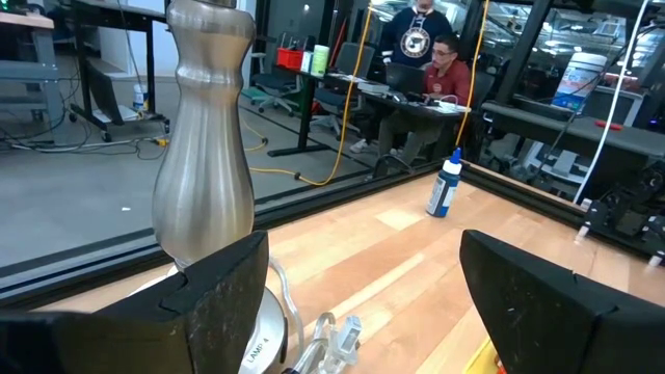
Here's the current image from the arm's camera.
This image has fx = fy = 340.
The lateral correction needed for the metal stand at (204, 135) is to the left.
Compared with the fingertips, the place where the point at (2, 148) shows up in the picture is higher.
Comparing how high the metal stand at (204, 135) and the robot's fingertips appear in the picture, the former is higher.
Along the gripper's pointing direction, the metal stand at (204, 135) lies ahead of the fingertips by 64 millimetres.
